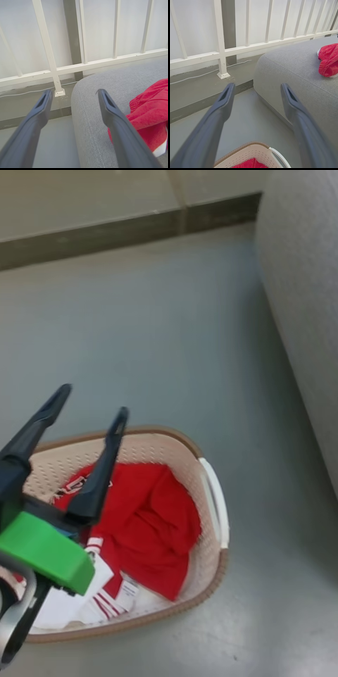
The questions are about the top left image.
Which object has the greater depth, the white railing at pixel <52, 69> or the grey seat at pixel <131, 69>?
white railing

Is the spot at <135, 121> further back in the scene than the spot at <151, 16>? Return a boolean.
False

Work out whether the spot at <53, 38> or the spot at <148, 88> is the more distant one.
spot at <53, 38>

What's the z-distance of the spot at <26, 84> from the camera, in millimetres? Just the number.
896

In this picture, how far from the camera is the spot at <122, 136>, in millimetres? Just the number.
67

